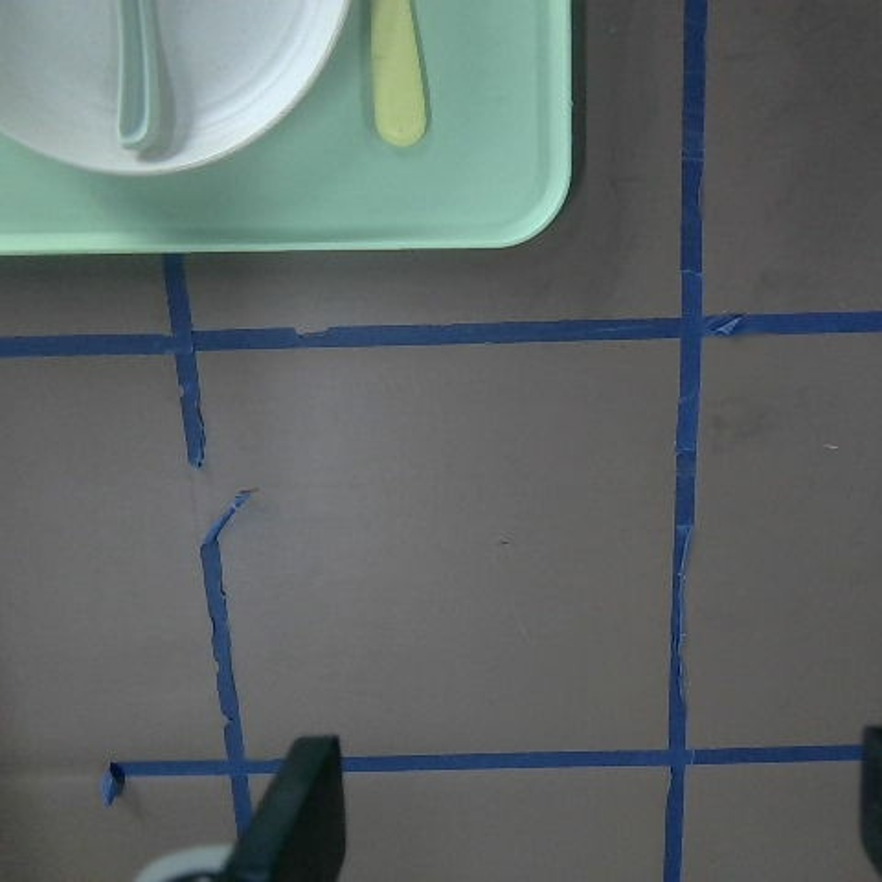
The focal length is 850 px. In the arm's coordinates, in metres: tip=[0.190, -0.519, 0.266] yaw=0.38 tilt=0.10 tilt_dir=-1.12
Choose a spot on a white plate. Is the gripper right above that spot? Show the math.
White plate: at (28, 63)
Spot straight below the gripper: (556, 449)
Error right in the image ≈ -0.228 m
Error up in the image ≈ 0.183 m
Image right, in the arm's axes = (cos(yaw), sin(yaw)) = (cos(0.38), sin(0.38)) = (0.929, 0.371)
Image up, in the arm's axes = (-sin(yaw), cos(yaw)) = (-0.371, 0.929)
Move = error right × image right + error up × image up = -0.228 × (0.929, 0.371) + 0.183 × (-0.371, 0.929) = (-0.280, 0.085) m
Goal = tip + move = (0.190, -0.519) + (-0.280, 0.085) = (-0.090, -0.434) m
Distance to move = √((-0.280)² + 0.085²) = 0.293 m
Lined up (within 0.02 m)? 0.293 ≥ 0.02, so no
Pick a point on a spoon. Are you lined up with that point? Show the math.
Spoon: at (401, 101)
Spot straight below the gripper: (556, 449)
Error right in the image ≈ -0.066 m
Error up in the image ≈ 0.163 m
Image right, in the arm's axes = (cos(yaw), sin(yaw)) = (cos(0.38), sin(0.38)) = (0.929, 0.371)
Image up, in the arm's axes = (-sin(yaw), cos(yaw)) = (-0.371, 0.929)
Move = error right × image right + error up × image up = -0.066 × (0.929, 0.371) + 0.163 × (-0.371, 0.929) = (-0.122, 0.127) m
Goal = tip + move = (0.190, -0.519) + (-0.122, 0.127) = (0.068, -0.392) m
Distance to move = √((-0.122)² + 0.127²) = 0.176 m
Lined up (within 0.02 m)? 0.176 ≥ 0.02, so no
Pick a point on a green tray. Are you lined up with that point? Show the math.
Green tray: at (318, 182)
Spot straight below the gripper: (556, 449)
Error right in the image ≈ -0.106 m
Error up in the image ≈ 0.130 m
Image right, in the arm's axes = (cos(yaw), sin(yaw)) = (cos(0.38), sin(0.38)) = (0.929, 0.371)
Image up, in the arm's axes = (-sin(yaw), cos(yaw)) = (-0.371, 0.929)
Move = error right × image right + error up × image up = -0.106 × (0.929, 0.371) + 0.130 × (-0.371, 0.929) = (-0.147, 0.081) m
Goal = tip + move = (0.190, -0.519) + (-0.147, 0.081) = (0.043, -0.438) m
Distance to move = √((-0.147)² + 0.081²) = 0.168 m
Lined up (within 0.02 m)? 0.168 ≥ 0.02, so no
